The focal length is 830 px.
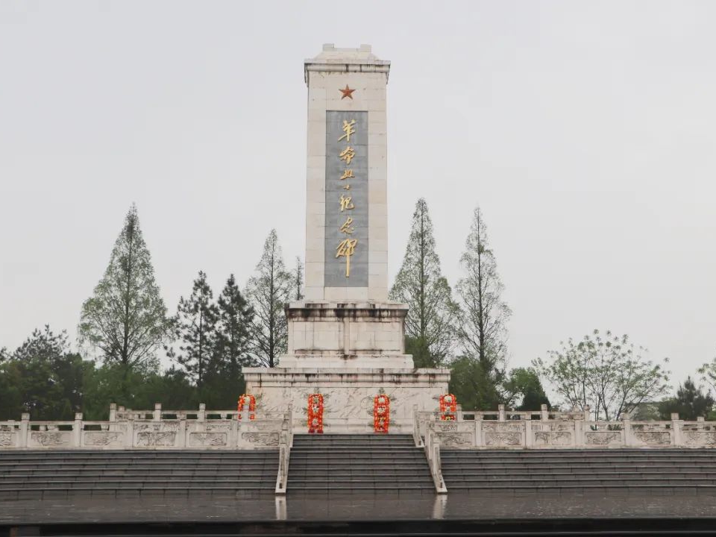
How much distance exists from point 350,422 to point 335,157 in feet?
23.3

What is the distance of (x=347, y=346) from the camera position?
21334mm

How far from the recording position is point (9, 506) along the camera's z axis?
11.9 m

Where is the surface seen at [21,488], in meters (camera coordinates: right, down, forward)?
(-5.56, 3.64, 13.76)

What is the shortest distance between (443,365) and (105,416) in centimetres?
1191

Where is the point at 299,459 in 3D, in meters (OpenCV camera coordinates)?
(-1.07, 3.51, 15.23)

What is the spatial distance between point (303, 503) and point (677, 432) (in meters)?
8.76

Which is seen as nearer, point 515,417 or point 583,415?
point 583,415

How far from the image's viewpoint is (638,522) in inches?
345

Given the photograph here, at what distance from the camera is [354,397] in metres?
20.6

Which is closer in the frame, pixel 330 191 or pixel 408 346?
pixel 330 191

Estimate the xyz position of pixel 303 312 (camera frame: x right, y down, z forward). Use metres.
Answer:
(-1.42, 1.13, 21.49)

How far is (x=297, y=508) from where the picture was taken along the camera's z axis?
11029 millimetres

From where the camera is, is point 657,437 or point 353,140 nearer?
point 657,437

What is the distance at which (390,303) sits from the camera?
71.4 ft

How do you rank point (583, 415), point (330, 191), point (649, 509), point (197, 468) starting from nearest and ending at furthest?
point (649, 509) < point (197, 468) < point (583, 415) < point (330, 191)

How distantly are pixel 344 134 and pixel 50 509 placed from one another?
13.9 m

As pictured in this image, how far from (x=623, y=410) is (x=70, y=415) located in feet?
75.3

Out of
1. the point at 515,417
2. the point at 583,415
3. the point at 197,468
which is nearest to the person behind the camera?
the point at 197,468

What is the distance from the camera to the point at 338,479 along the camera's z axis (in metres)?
14.2

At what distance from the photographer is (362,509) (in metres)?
10.7

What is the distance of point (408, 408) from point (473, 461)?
17.2 feet

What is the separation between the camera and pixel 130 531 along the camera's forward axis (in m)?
8.75
